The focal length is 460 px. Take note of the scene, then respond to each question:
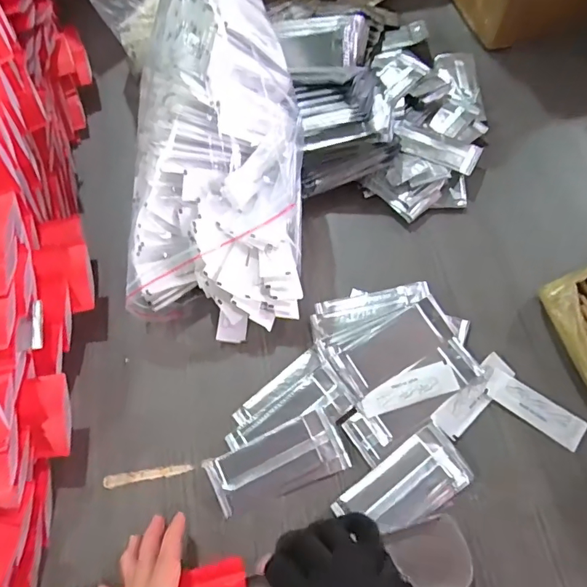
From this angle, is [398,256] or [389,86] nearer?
[398,256]

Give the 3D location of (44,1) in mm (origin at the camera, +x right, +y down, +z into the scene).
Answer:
(-367, -430, 682)

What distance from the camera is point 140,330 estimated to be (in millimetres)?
504

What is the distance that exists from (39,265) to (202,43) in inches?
11.18

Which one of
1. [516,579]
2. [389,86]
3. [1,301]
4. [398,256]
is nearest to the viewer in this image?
[516,579]

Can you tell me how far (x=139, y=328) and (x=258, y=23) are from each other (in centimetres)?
34.6

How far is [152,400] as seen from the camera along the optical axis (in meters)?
0.475

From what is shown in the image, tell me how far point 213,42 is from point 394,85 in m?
0.242

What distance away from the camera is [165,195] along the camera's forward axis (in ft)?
1.520

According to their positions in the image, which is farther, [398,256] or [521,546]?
[398,256]

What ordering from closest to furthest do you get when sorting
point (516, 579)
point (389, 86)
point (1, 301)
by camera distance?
point (516, 579) → point (1, 301) → point (389, 86)

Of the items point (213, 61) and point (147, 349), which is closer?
point (213, 61)

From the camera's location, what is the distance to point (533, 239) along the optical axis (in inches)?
19.88

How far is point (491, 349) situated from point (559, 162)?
0.831 feet

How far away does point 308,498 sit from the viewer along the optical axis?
424 millimetres

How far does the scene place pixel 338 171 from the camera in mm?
542

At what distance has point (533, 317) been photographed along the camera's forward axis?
471mm

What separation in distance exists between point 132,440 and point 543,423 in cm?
39.5

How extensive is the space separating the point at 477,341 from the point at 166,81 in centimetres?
41.1

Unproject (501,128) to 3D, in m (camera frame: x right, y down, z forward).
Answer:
(0.261, -0.206, 0.581)

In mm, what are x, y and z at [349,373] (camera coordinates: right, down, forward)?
(56, 79, 457)

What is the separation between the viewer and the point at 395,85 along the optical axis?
0.577 m

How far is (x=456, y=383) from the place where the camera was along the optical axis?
0.448 meters
